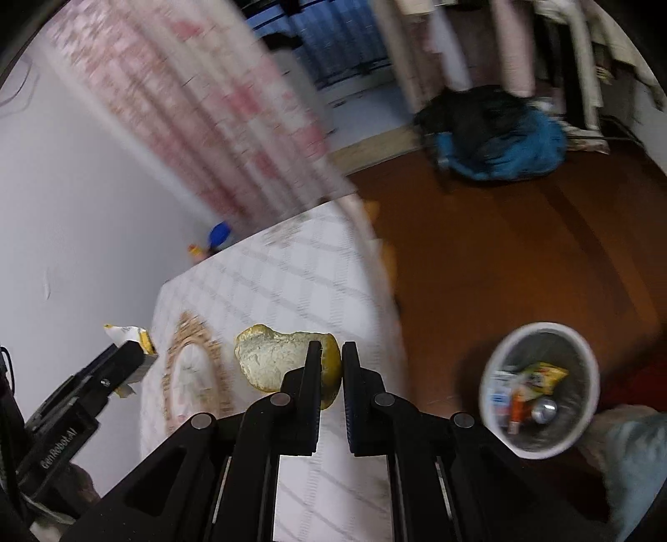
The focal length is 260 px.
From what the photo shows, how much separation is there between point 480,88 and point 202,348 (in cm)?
129.3

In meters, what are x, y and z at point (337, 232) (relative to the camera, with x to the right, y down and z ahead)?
(0.011, -0.085, 0.430)

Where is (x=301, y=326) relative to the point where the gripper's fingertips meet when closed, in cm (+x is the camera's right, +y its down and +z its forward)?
(-4.4, 2.7, 23.9)

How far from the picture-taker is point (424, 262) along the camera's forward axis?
2.713ft

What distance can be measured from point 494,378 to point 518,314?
38.0cm

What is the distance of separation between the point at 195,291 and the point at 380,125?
4.821 ft

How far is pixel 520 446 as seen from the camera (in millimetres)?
286

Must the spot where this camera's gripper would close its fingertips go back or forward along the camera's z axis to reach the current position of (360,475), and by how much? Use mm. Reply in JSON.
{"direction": "forward", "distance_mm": 106}

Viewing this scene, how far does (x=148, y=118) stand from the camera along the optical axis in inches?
23.20

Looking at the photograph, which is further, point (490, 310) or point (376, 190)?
point (376, 190)

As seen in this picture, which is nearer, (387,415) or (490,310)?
(387,415)

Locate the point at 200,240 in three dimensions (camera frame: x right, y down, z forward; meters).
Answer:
(-0.692, -0.225, 1.222)

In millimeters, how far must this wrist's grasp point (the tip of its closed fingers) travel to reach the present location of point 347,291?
239

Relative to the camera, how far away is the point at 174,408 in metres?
0.394

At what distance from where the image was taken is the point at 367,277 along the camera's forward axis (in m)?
0.379

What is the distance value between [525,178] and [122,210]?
166.3cm

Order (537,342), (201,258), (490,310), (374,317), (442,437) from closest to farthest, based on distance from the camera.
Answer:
(442,437)
(374,317)
(537,342)
(490,310)
(201,258)

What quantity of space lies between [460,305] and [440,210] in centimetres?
39.5

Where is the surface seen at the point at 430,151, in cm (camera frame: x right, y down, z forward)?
(46.2, -61.9, 103.1)

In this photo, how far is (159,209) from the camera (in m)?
0.982

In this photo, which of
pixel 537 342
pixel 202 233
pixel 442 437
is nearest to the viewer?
pixel 442 437

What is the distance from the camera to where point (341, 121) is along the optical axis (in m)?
1.622

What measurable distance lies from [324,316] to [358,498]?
0.251 meters

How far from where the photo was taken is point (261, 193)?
39.90 inches

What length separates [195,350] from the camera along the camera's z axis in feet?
1.444

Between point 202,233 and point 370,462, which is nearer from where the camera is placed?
point 370,462

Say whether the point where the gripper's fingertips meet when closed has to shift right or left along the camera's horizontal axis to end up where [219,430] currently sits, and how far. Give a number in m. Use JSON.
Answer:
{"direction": "left", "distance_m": 0.035}
